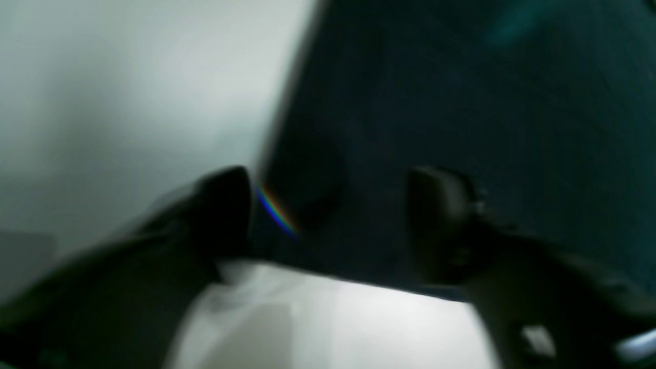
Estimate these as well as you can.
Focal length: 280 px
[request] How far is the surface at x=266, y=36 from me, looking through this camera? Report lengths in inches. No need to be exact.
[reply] 5
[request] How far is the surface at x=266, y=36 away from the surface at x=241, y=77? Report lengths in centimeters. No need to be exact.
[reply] 2
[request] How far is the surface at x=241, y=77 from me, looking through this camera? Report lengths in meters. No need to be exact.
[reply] 0.12
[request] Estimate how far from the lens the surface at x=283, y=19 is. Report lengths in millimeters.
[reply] 126
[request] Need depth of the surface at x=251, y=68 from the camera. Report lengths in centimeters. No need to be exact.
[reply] 12
